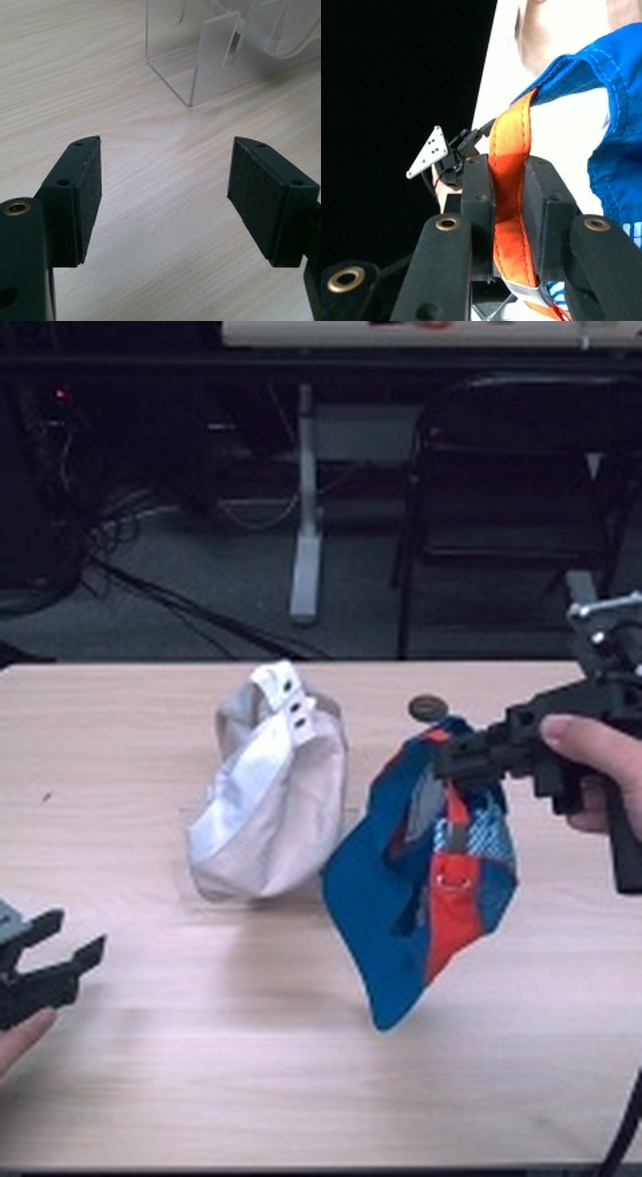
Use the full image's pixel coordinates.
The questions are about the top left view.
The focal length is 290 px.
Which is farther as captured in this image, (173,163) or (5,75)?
(5,75)

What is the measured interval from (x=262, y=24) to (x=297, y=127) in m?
0.08

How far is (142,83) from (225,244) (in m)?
0.14

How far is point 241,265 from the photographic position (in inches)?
6.05

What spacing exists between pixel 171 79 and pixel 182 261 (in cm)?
14.3

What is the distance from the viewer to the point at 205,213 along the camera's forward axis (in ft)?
0.56

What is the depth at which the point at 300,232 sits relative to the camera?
0.271ft

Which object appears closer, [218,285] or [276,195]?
[276,195]

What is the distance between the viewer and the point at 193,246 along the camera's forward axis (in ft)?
0.52

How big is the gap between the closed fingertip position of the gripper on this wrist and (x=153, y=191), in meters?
0.07

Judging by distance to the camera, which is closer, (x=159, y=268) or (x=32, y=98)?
(x=159, y=268)

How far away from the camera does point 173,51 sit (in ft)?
0.83

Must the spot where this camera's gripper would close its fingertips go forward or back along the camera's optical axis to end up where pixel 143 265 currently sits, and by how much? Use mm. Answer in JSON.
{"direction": "forward", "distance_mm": 43}

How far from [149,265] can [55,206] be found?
0.290ft

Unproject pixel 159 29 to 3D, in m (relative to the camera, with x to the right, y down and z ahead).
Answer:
(-0.001, -0.104, 0.230)

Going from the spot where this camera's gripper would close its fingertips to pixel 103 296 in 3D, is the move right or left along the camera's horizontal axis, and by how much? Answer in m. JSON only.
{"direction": "left", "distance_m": 0.028}

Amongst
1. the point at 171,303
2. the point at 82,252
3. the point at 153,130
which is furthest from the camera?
the point at 153,130

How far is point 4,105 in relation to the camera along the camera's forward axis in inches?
8.36

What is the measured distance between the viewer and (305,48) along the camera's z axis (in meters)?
0.25

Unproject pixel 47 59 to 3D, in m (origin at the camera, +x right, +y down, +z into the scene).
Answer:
(-0.097, -0.087, 0.245)

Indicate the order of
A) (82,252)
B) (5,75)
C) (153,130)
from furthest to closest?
(5,75) > (153,130) > (82,252)

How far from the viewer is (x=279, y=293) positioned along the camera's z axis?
0.481ft

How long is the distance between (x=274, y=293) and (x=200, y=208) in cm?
5.7

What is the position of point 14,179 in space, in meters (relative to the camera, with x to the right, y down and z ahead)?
(-0.091, 0.012, 0.176)

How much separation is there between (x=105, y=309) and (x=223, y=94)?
171mm

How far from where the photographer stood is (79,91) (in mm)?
224

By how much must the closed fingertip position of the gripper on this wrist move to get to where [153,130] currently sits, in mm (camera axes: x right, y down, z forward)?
(-5, -17, 97)
